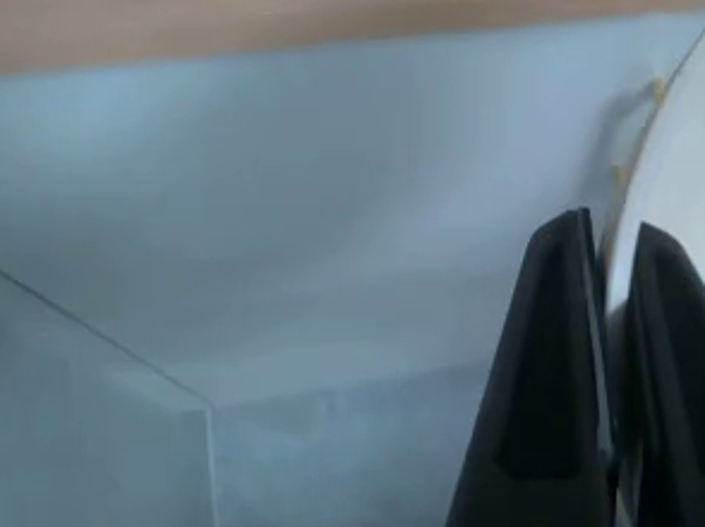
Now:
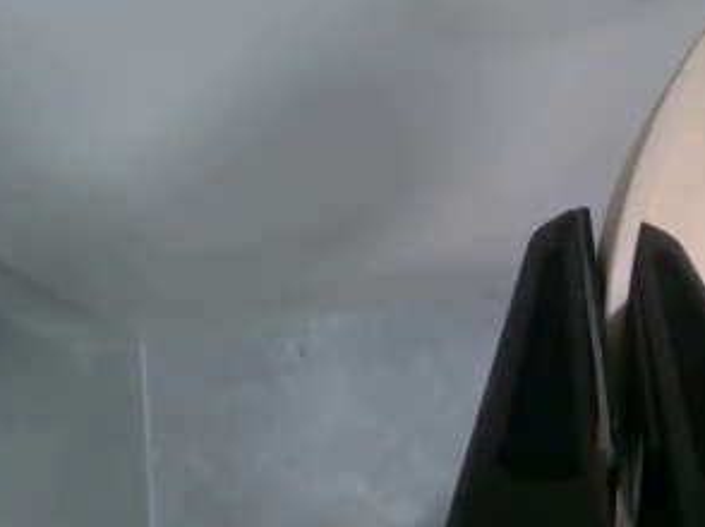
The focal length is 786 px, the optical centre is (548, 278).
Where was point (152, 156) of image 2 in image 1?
[211, 276]
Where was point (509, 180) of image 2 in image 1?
[481, 278]
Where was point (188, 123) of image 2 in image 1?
[243, 256]
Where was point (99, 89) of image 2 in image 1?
[185, 241]
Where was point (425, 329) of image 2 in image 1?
[408, 381]
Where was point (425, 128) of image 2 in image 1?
[418, 251]
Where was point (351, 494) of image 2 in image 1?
[344, 525]
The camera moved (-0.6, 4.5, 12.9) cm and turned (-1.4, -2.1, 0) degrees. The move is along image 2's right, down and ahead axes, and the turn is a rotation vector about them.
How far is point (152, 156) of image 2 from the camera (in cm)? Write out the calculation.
Match in image 1: (211, 276)
Lens distortion: small
Without the rotation = (211, 276) rotated by (1.4, 2.1, 0) degrees = (244, 257)
Shift in y = 257 - 156 = 101 px
Pixels from centre = 257 - 278 = -21 px
Depth = (focal length × move down - pixels from centre × move ahead) / shift = (786 × 4.5 - (-21) × 12.9) / 101 = (3537 - (-270.9)) / 101 = 3807.9 / 101 = 37.7 cm
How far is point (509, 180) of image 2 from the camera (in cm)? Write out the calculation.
Match in image 1: (481, 278)
Lens distortion: small
Without the rotation = (481, 278) rotated by (1.4, 2.1, 0) degrees = (510, 259)
Shift in y = 259 - 180 = 79 px
Pixels from centre = 259 - 278 = -19 px
Depth = (focal length × move down - pixels from centre × move ahead) / shift = (786 × 4.5 - (-19) × 12.9) / 79 = (3537 - (-245.1)) / 79 = 3782.1 / 79 = 47.9 cm
